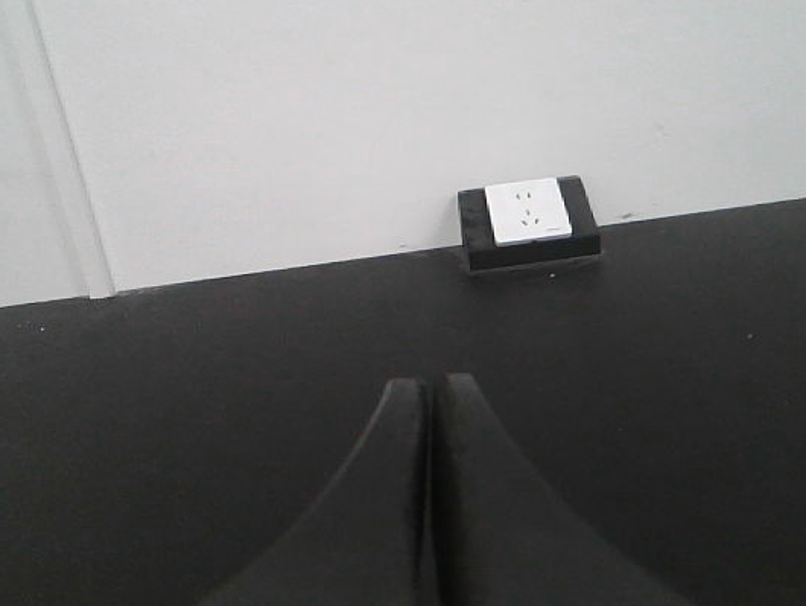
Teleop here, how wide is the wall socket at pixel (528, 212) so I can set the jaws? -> It's about 0.085 m across.
